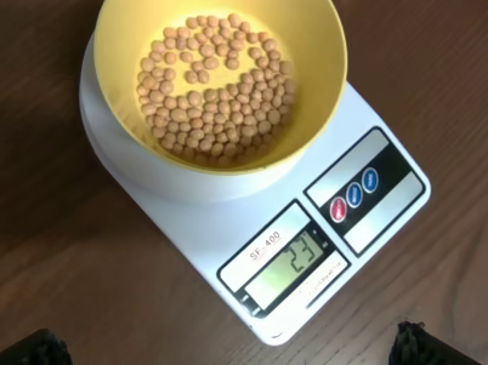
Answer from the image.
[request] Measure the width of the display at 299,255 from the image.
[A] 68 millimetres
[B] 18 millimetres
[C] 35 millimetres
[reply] [B]
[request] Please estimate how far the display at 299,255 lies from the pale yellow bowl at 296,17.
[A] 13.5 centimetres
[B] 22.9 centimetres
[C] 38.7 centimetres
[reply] [A]
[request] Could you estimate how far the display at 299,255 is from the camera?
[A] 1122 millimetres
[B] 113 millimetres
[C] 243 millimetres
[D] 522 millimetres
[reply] [C]
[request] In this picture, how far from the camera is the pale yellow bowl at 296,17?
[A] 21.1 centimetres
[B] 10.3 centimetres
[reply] [A]
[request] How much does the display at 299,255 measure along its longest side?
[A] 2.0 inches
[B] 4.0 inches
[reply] [A]
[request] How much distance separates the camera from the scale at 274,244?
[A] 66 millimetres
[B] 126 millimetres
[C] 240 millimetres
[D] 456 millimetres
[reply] [C]
